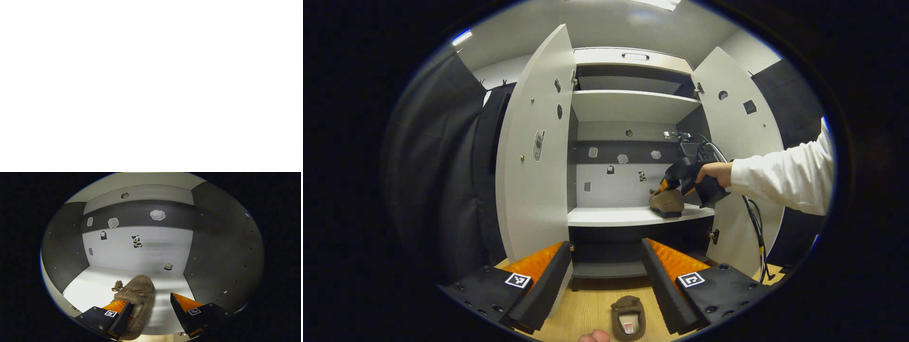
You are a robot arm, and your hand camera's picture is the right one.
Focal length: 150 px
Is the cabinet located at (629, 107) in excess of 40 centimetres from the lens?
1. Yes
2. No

1. Yes

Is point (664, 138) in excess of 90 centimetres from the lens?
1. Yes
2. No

2. No

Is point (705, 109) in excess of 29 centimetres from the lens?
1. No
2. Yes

2. Yes

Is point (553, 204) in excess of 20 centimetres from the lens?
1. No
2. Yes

2. Yes

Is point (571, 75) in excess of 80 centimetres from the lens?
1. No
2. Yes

1. No

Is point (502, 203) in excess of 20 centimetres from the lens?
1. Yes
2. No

2. No

